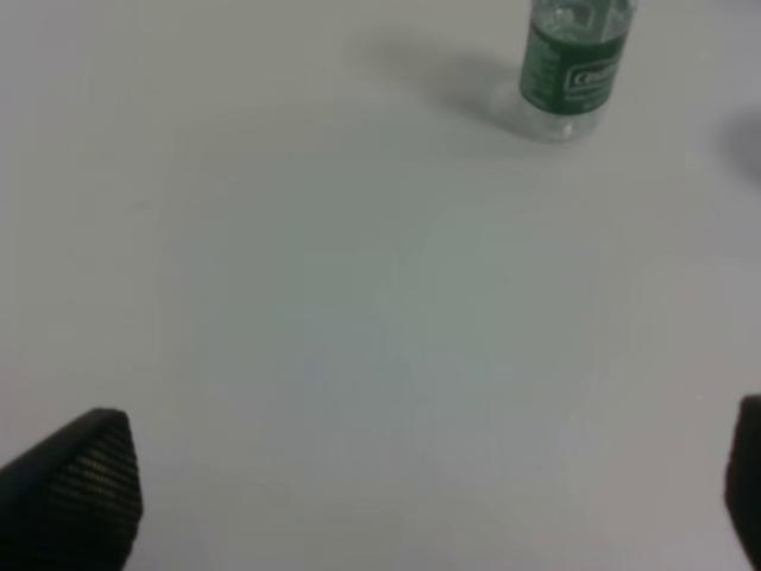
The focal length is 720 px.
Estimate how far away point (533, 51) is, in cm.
43.2
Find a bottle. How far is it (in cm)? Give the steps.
Pixel: (577, 36)
Edges: (525, 60), (615, 74)
Size in the image = √((615 - 525)² + (74 - 60)²) = 91 px
Actual size ≈ 5.4 cm
Depth = focal length · actual size / size in the image = 720 · 5.4 / 91 = 42.7 cm
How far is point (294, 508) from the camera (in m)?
0.323
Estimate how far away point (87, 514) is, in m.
0.107
